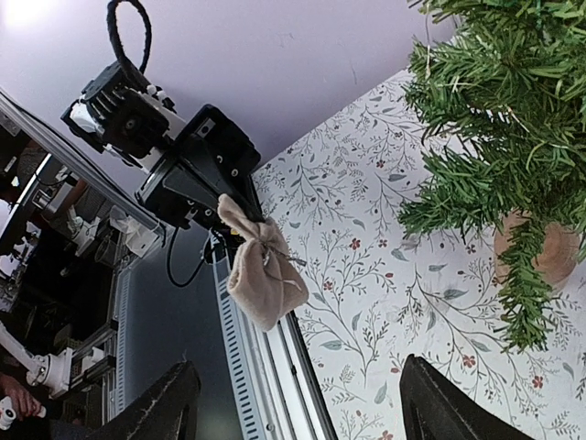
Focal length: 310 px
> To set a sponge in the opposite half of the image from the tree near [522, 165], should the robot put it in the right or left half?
left
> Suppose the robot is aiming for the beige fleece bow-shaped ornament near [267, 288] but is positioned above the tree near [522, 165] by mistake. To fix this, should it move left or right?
left
